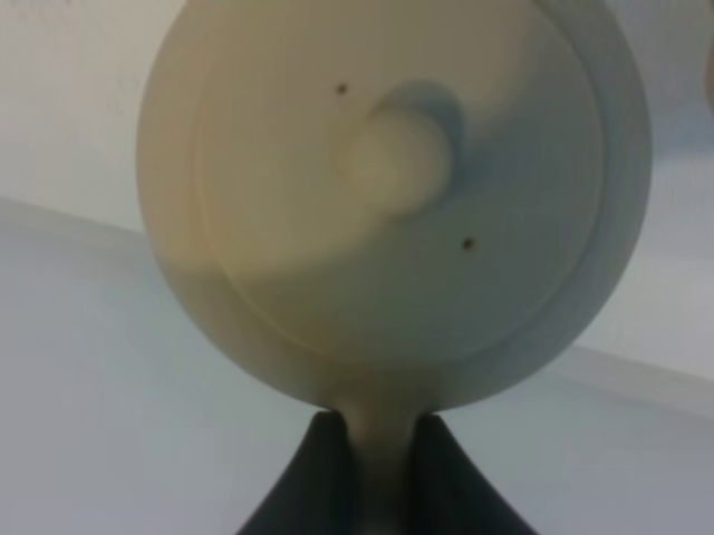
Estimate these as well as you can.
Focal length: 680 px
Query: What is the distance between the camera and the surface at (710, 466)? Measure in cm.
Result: 36.6 cm
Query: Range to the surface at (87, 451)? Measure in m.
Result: 0.409 m
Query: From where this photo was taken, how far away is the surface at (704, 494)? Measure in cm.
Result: 36.9 cm
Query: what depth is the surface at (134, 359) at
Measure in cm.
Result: 41.2 cm
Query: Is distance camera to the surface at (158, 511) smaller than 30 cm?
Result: Nope
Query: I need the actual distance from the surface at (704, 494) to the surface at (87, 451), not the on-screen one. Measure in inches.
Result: 13.8 in
